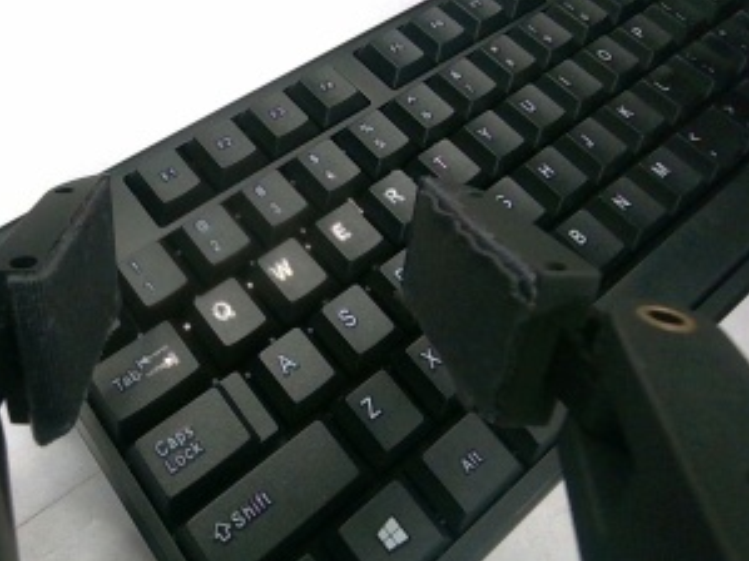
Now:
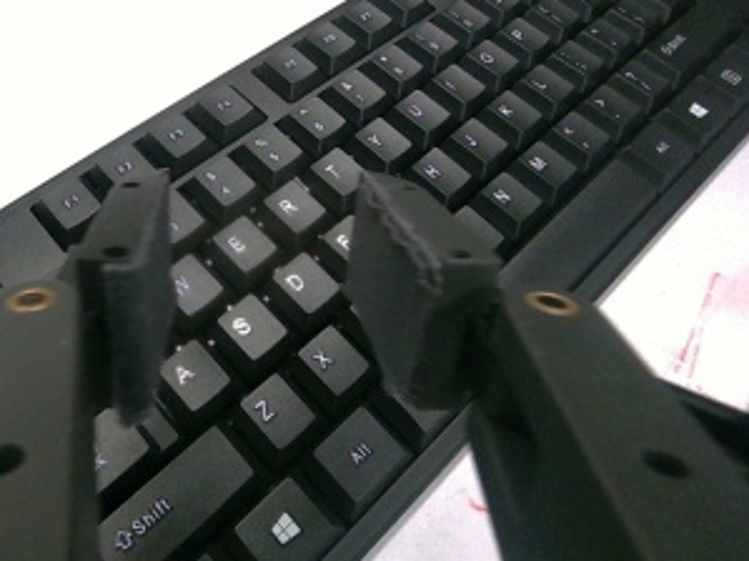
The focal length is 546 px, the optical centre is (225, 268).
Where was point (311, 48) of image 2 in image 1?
[417, 33]
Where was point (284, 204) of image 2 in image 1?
[390, 193]
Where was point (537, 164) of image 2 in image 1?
[659, 170]
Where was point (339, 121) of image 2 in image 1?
[447, 111]
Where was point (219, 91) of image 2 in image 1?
[321, 71]
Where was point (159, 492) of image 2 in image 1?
[259, 484]
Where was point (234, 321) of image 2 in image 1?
[339, 312]
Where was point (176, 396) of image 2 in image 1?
[279, 386]
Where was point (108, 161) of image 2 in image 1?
[207, 135]
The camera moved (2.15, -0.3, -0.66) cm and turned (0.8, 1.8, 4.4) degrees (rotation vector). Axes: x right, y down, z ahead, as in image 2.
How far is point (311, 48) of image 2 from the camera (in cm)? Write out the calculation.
In image 1: (417, 33)
Lens distortion: small
Corrected for the turn = (417, 33) rotated by (-0.8, -1.8, -4.4) degrees = (379, 31)
Parallax in x = 379 - 311 = 68 px
Pixels from centre = 379 - 225 = 154 px
Depth = (focal length * move right - pixels from centre * move ahead) / parallax = (546 * 2.15 - 154 * (-0.66)) / 68 = (1173.9 - (-101.64)) / 68 = 1275.54 / 68 = 18.8 cm
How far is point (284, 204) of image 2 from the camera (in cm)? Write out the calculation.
In image 1: (390, 193)
Lens distortion: small
Corrected for the turn = (390, 193) rotated by (-0.8, -1.8, -4.4) degrees = (365, 190)
Parallax in x = 365 - 284 = 81 px
Pixels from centre = 365 - 225 = 140 px
Depth = (focal length * move right - pixels from centre * move ahead) / parallax = (546 * 2.15 - 140 * (-0.66)) / 81 = (1173.9 - (-92.4)) / 81 = 1266.3 / 81 = 15.6 cm
